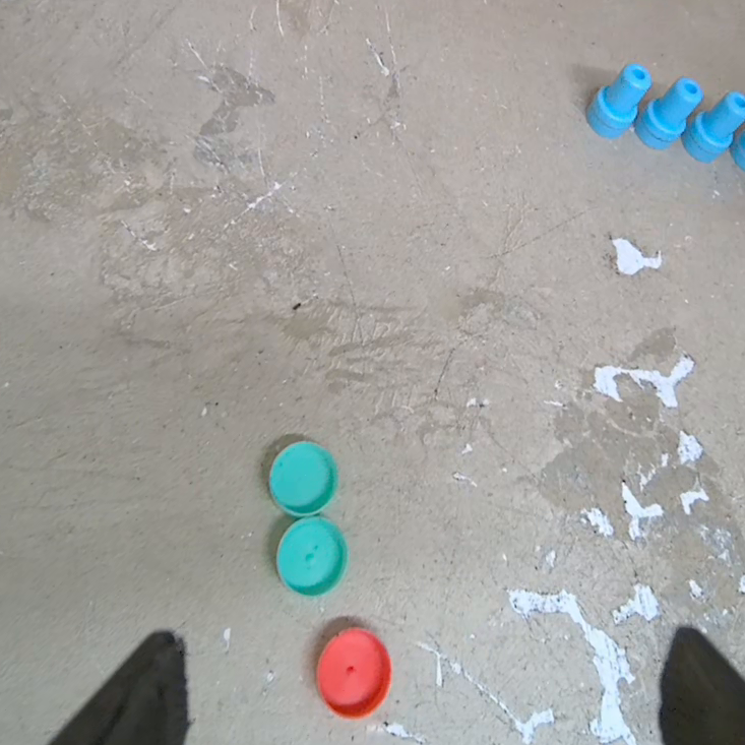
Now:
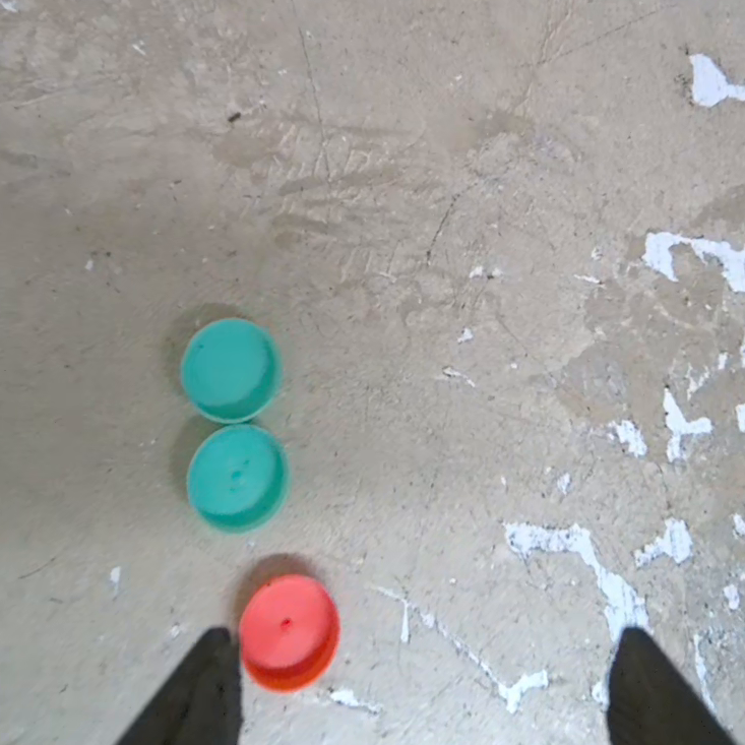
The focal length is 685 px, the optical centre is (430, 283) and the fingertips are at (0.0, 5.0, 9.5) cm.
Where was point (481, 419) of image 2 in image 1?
[484, 510]
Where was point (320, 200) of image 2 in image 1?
[357, 358]
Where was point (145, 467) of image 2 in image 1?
[246, 553]
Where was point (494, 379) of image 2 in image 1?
[491, 480]
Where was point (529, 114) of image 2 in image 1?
[499, 289]
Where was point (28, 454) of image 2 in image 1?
[167, 546]
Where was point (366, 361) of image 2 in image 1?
[396, 470]
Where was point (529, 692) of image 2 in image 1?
[539, 727]
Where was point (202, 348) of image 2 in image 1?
[283, 464]
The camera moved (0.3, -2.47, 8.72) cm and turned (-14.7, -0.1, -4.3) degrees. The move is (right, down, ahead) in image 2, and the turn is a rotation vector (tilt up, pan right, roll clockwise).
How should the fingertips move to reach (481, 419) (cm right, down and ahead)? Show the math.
Same point in image 1: (484, 510)
Lens distortion: small, but non-square pixels can throw off triangulation
Depth by eye ≈ 21.4 cm
Right of the camera ≈ 1.6 cm
Down from the camera ≈ 4.0 cm
From the fingertips = (right, down, depth) − fingertips = (1.6, 4.0, 21.4) − (0.0, 5.0, 9.5) = (1.6, -1.0, 11.9) cm
Would closing now pinch that exact spot? no
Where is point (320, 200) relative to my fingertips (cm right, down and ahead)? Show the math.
Same point in image 1: (357, 358)
Lens distortion: small
With the camera's turn undone = (357, 358) rotated by (14.7, 0.1, 4.3) degrees = (359, 176)
Parallax in x = 359 − 320 = 39 px
Pixels from centre = 359 − 430 = -71 px
Depth = (focal length × move right − pixels from centre × move ahead) ÷ parallax = (685 × 0.3 − (-71) × 8.72) ÷ 39 = (205.5 − (-619.12)) ÷ 39 = 824.62 ÷ 39 = 21.1 cm
Right of the camera ≈ -3.4 cm
Down from the camera ≈ -2.4 cm
From the fingertips = (right, down, depth) − fingertips = (-3.4, -2.4, 21.1) − (0.0, 5.0, 9.5) = (-3.4, -7.4, 11.6) cm
Would closing now pinch that exact spot? no
